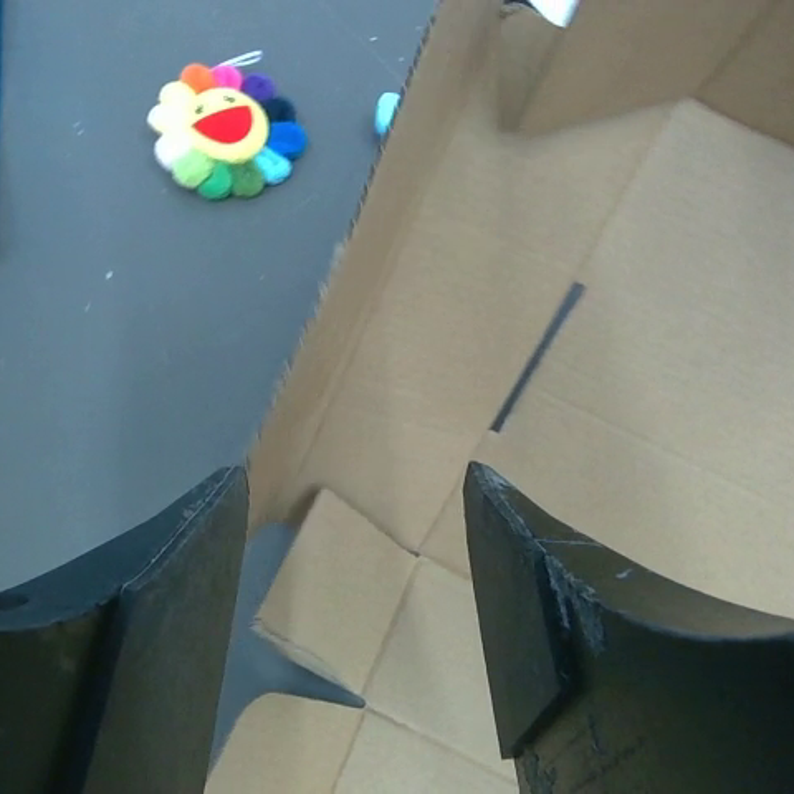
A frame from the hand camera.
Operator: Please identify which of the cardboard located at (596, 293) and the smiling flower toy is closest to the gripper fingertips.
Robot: the cardboard
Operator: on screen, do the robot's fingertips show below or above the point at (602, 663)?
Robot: above
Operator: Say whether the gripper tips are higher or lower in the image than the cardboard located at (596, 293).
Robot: lower
